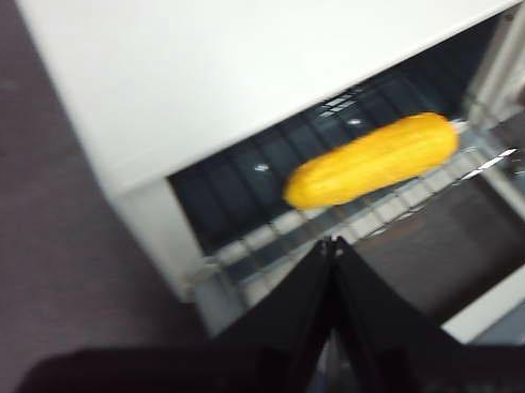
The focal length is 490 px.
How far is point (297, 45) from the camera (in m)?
0.279
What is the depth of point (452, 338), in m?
0.081
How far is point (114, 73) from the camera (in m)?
0.265
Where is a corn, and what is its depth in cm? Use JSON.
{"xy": [410, 146], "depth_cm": 35.0}
